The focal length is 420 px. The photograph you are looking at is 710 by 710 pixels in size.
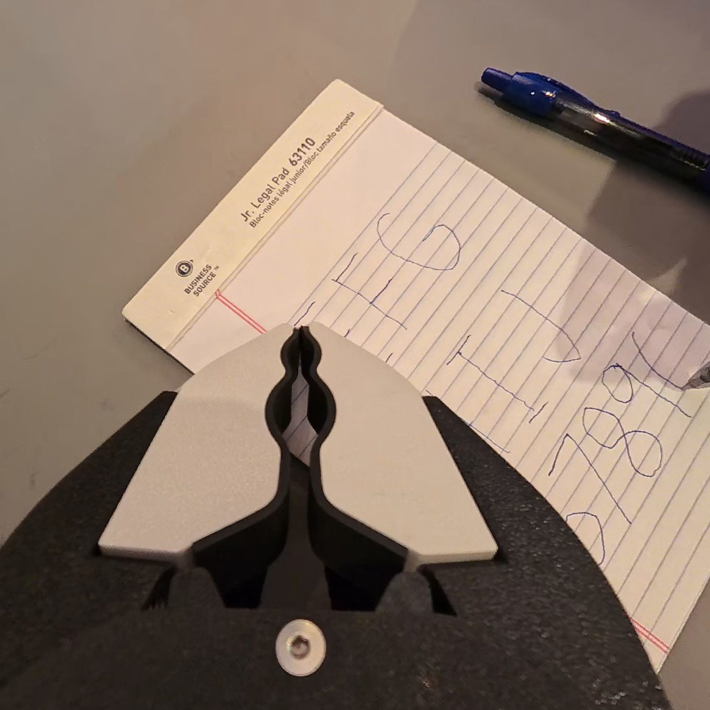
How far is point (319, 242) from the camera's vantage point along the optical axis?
15.7 centimetres

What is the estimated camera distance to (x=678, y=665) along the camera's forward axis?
0.141 meters

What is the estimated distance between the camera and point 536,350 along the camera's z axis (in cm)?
15.8

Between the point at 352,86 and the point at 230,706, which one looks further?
the point at 352,86

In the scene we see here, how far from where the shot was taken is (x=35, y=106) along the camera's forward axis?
15.4cm

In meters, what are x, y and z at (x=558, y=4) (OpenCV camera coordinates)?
(0.086, -0.152, 0.194)

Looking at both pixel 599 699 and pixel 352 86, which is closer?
pixel 599 699

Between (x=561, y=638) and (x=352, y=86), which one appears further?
(x=352, y=86)

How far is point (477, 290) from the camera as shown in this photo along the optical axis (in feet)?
0.526

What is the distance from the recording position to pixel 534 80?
0.173 m

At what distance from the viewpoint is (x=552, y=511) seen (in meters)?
0.076

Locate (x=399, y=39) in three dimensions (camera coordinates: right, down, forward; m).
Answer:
(0.017, -0.134, 0.181)

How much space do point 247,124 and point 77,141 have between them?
2.67 inches

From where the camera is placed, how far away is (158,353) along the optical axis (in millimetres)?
141

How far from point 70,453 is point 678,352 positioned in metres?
0.215

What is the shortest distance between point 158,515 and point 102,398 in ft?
0.296

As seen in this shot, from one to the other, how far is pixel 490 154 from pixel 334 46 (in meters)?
0.080

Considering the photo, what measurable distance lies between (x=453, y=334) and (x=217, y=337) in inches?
3.32

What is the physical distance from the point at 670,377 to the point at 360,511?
143 millimetres

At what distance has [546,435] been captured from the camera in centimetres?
15.2

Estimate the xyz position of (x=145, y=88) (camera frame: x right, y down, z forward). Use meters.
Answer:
(-0.087, -0.110, 0.162)
